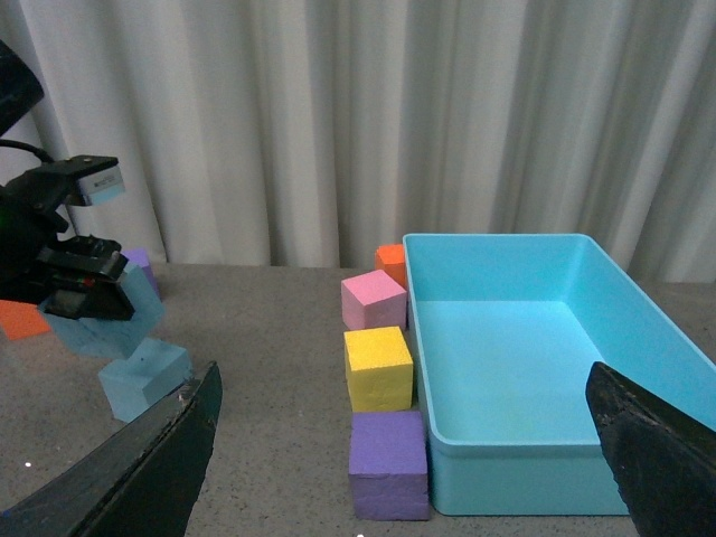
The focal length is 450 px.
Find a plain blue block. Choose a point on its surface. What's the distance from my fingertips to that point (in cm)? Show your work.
Where the fingertips would meet: pixel (393, 374), depth ≈ 10.0 cm
Plain blue block: pixel (135, 383), depth ≈ 40.3 cm
Ahead = object depth - fingertip depth = 40.3 - 10.0 = 30.3 cm
Right of the fingertips ≈ -21.0 cm
Down from the fingertips ≈ 7.7 cm
Total distance = √(ahead² + right² + down²) = √(30.3² + (-21.0)² + 7.7²) = 37.7 cm
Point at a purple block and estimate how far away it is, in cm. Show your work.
Location: (388, 461)
Opposite edges: (349, 468), (427, 464)
Span in pixels = √((427 - 349)² + (468 - 464)²) = 78 px
Actual span ≈ 5.8 cm
Depth = focal length · actual span / span in pixels = 450 · 5.8 / 78 = 33.5 cm
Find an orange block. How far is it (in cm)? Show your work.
Location: (392, 254)
Opposite edges: (376, 268), (405, 266)
Span in pixels = √((405 - 376)² + (268 - 266)²) = 29 px
Actual span ≈ 4.1 cm
Depth = focal length · actual span / span in pixels = 450 · 4.1 / 29 = 63.6 cm
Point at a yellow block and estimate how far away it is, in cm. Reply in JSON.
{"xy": [378, 363], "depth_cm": 42.6}
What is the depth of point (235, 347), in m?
0.546
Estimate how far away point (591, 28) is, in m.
0.555
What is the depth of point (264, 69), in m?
0.609
